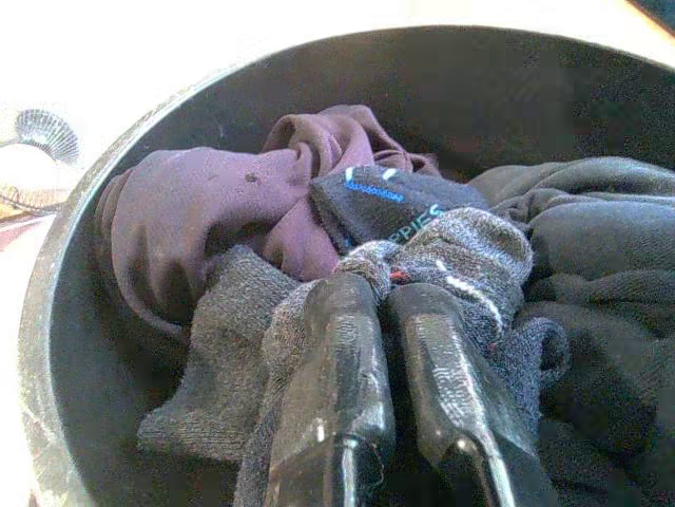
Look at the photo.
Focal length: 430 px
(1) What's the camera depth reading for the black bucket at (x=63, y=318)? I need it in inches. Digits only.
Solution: 5.4
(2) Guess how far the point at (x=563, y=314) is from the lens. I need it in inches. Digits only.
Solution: 4.6
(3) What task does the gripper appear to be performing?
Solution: It appears to be picking up a grey knitted item from among other fabrics.
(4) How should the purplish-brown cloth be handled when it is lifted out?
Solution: Pinch a fold and lift gently.
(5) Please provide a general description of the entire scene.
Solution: A dark, round container holds several pieces of fabric, including a purplish-brown cloth, dark grey or black material and grey knitted items that resemble socks. Two black gripper fingers extend into the container from the lower edge of the view. The area outside the container is very bright, and a round object with thin ribs is partly visible at the left.
